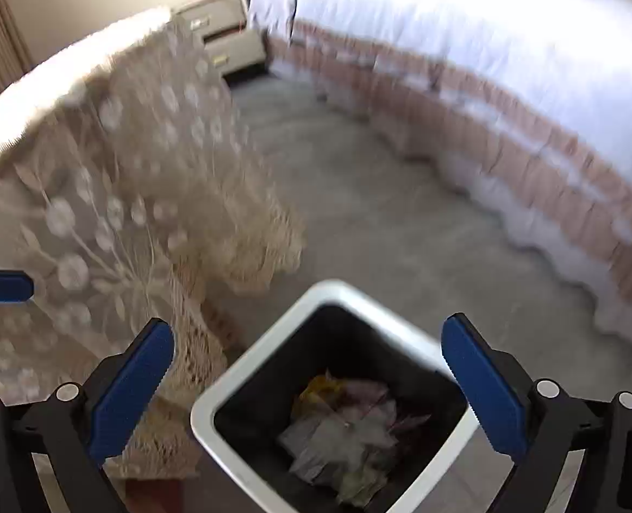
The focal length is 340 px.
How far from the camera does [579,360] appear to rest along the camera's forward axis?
1.514 feet

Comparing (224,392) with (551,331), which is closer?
(224,392)

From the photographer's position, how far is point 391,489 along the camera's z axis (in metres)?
0.372

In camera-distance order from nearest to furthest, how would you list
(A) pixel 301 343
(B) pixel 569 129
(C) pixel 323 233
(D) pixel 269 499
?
(D) pixel 269 499 → (A) pixel 301 343 → (B) pixel 569 129 → (C) pixel 323 233

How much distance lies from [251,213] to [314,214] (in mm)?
464

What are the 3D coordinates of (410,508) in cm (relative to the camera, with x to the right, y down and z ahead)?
(7.3, 19.4, 19.4)

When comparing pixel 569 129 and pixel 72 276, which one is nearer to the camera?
pixel 72 276

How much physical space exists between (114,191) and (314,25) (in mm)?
913

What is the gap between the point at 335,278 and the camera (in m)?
0.682

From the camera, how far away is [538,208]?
52.3 cm

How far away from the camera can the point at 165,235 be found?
0.976 feet

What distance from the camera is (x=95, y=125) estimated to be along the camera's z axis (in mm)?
178

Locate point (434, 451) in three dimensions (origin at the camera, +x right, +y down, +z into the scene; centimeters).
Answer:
(10.5, 17.6, 24.8)

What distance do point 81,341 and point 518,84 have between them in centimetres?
64.1

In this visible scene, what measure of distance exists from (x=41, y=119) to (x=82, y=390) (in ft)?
0.571

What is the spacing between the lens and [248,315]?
662 mm

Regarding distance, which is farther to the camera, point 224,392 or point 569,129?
point 569,129

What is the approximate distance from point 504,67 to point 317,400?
61.1 cm

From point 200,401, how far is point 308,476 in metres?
0.252

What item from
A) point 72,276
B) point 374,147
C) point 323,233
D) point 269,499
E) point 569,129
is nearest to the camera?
point 72,276

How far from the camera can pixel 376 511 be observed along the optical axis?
0.348 metres

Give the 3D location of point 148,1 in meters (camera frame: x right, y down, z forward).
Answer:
(-0.819, -1.223, 1.115)

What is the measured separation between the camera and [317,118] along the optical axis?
105.8cm
